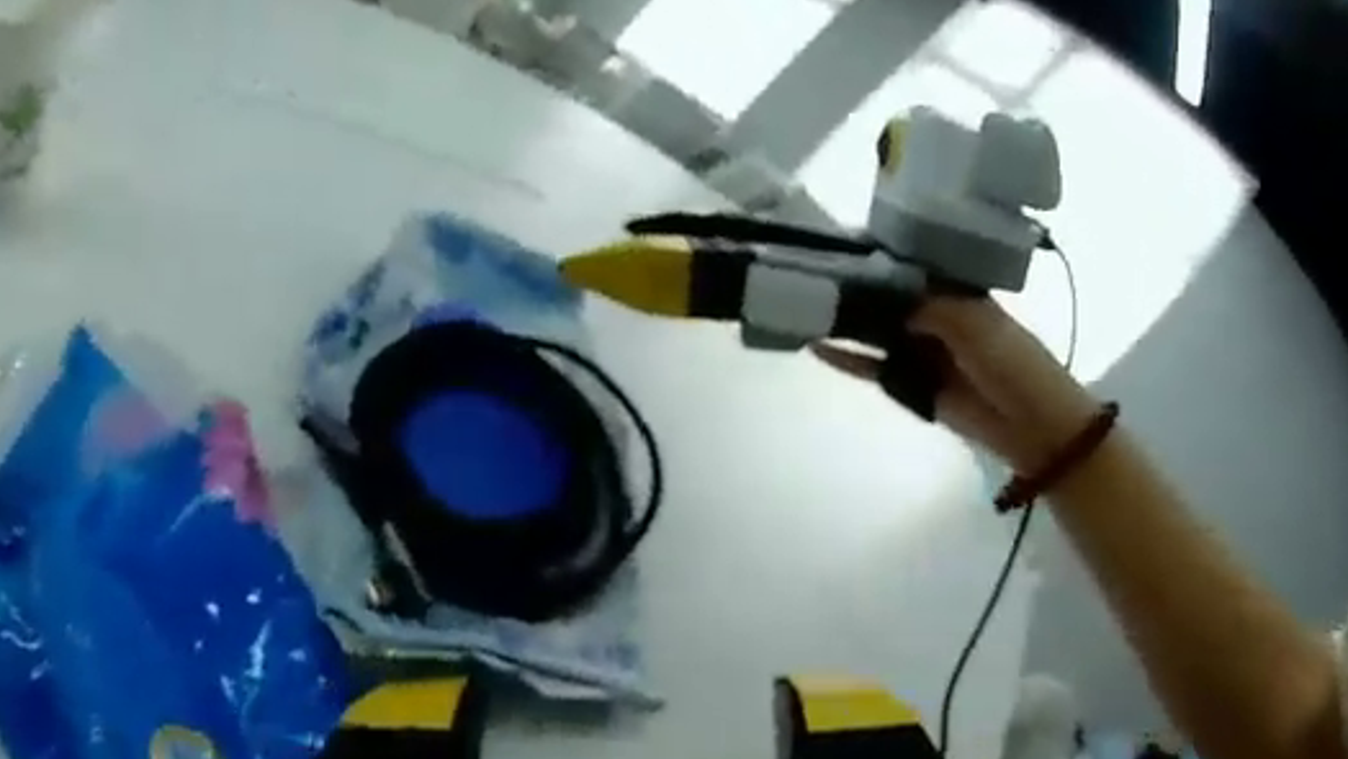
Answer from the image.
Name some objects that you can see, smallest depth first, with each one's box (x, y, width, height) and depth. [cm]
coiled black cable: [347, 322, 317, 298]; 15.9 cm
blue patterned cloth: [301, 216, 358, 489]; 21.5 cm

